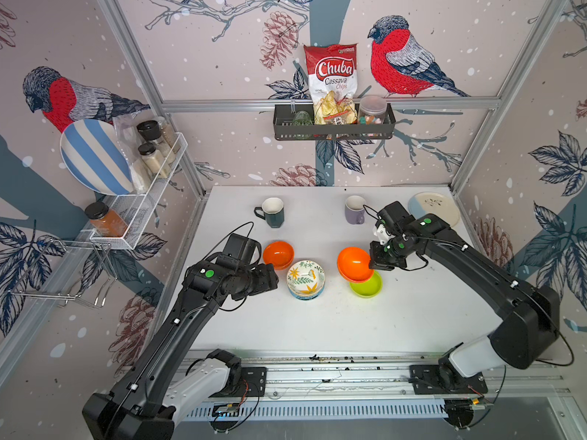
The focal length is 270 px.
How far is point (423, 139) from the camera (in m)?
1.118
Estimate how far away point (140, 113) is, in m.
0.882
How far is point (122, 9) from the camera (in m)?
0.741
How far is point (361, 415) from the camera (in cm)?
70.6
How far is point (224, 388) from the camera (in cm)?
63.5
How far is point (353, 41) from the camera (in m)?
0.833
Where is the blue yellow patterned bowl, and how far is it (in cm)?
(314, 296), 84.3 cm
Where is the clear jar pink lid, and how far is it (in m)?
(373, 109), 0.829 m
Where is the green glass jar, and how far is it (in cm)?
(301, 118), 94.6 cm
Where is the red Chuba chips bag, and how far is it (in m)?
(332, 68), 0.804 m
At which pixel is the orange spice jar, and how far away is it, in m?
(104, 222), 0.620 m
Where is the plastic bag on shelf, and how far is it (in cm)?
(127, 126), 72.3 cm
